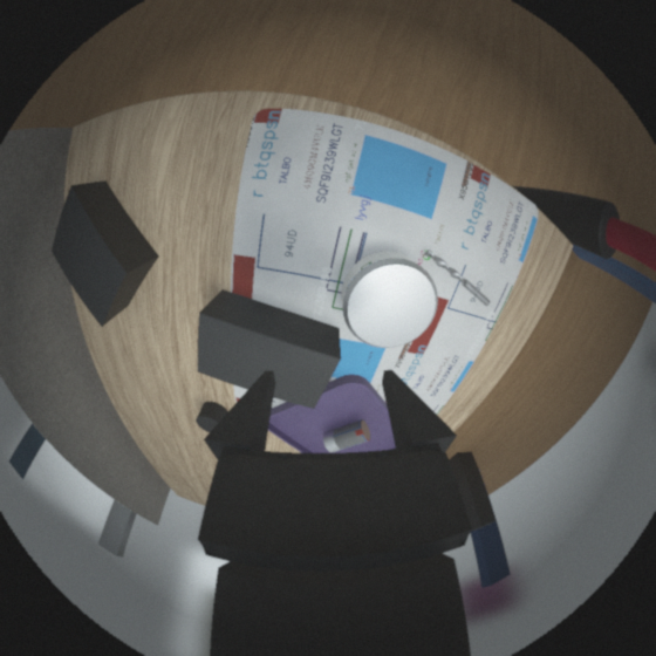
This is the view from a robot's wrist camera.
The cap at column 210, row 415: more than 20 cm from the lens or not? Yes
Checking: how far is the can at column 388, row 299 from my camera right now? 18.5 cm
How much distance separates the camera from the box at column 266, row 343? 18.7 cm
